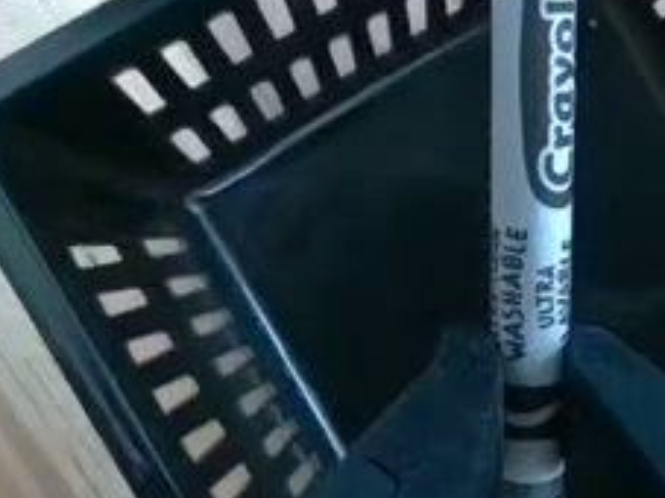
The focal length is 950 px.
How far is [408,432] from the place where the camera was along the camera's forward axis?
0.257ft

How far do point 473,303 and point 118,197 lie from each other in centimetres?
6.0

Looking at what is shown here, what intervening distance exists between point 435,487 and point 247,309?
96mm

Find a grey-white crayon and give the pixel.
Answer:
[534, 89]

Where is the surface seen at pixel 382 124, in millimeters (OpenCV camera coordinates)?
(9, -21, 163)

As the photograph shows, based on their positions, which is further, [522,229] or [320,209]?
[320,209]

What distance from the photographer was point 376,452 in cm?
7.5

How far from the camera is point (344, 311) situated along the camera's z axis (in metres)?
0.162

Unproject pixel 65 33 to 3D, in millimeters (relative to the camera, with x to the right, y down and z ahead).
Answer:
(-31, -25, 116)

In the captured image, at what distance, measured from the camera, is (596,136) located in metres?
0.161

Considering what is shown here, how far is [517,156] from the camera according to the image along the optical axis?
0.277 feet

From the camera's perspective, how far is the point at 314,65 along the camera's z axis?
14.5 cm

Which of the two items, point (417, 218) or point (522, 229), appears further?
point (417, 218)

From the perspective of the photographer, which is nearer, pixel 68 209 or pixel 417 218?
pixel 68 209

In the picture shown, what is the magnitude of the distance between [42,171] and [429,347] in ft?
0.230

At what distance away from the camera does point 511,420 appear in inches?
3.68

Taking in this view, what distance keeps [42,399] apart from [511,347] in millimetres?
100

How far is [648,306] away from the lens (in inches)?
6.29
